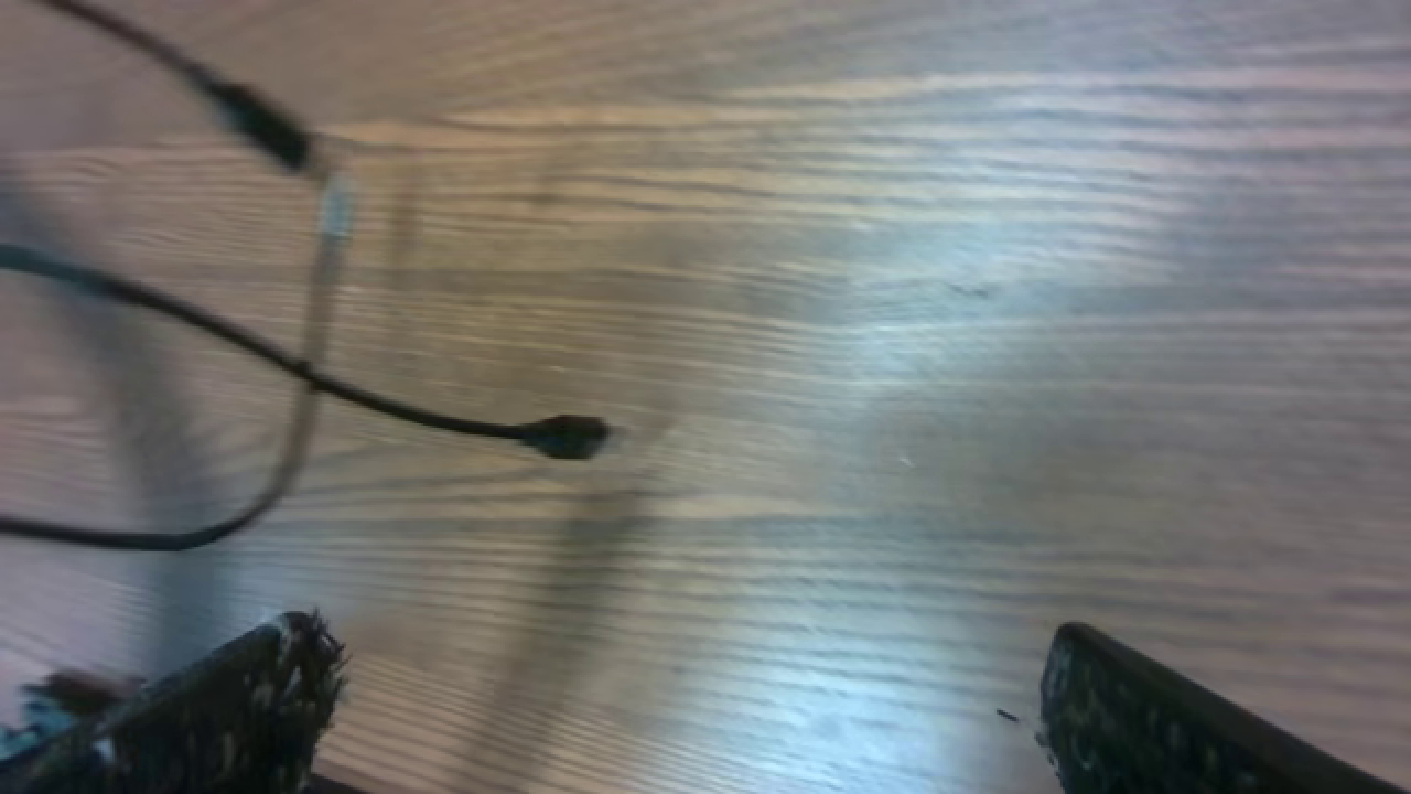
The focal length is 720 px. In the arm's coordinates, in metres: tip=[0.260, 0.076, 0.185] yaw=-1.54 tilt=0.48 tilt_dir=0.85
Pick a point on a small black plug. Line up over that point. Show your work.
Small black plug: at (565, 437)
Spot straight below the gripper: (882, 434)
Offset right in the picture ≈ -0.142 m
Offset up in the picture ≈ -0.011 m
Picture right, in the arm's axes = (cos(yaw), sin(yaw)) = (cos(-1.54), sin(-1.54)) = (0.031, -1.000)
Picture up, in the arm's axes = (-sin(yaw), cos(yaw)) = (1.000, 0.031)
Move = offset right × picture right + offset up × picture up = -0.142 × (0.031, -1.000) + (-0.011) × (1.000, 0.031) = (-0.015, 0.142) m
Goal = tip + move = (0.260, 0.076) + (-0.015, 0.142) = (0.245, 0.218) m
Length of the move = √((-0.015)² + 0.142²) = 0.143 m
Lined up before the move (within 0.02 m)? 0.143 ≥ 0.02, so no
